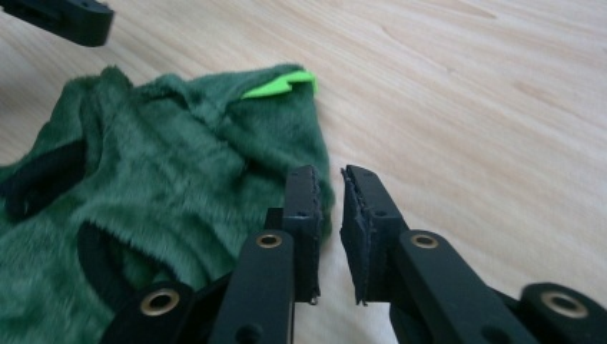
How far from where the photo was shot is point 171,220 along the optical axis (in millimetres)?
127

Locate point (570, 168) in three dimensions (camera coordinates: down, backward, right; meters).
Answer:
(-0.002, -0.147, 0.128)

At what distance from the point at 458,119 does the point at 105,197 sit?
17.9cm

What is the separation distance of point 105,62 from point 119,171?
12.4 cm

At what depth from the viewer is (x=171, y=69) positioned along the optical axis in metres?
0.213

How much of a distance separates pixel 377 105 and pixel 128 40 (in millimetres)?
194

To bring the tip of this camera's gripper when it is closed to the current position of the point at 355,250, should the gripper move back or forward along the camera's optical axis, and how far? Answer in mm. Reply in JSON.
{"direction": "back", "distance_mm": 27}

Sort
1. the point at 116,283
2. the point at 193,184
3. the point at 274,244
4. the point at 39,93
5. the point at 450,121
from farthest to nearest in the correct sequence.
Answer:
the point at 39,93
the point at 450,121
the point at 193,184
the point at 116,283
the point at 274,244

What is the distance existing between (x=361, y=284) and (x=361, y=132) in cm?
10.4

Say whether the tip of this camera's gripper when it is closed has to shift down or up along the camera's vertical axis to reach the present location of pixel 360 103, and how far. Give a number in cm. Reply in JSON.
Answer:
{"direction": "up", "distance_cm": 4.6}

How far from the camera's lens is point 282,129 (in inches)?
6.34

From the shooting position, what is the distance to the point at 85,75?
218 millimetres

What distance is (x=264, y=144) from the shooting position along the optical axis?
15.3 centimetres

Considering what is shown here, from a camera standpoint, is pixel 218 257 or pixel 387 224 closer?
pixel 387 224

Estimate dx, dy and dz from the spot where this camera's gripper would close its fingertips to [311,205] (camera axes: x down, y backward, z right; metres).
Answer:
(0.002, 0.032, -0.007)

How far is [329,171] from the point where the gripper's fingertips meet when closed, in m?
0.046

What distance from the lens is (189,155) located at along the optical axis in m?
0.155

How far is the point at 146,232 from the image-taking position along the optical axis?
4.75 inches

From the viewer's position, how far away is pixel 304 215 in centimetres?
7.7

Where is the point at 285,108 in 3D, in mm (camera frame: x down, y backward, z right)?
(-34, -168, -9)

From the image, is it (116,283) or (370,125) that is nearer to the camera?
(116,283)

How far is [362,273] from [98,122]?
16.2 cm

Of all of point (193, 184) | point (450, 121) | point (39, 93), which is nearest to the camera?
point (193, 184)

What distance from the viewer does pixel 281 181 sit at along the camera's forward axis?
0.455 feet

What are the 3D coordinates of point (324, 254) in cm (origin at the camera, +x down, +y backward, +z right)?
(3.6, -13.5, 0.9)

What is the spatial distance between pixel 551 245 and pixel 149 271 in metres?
0.166

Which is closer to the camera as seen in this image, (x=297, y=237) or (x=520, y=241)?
(x=297, y=237)
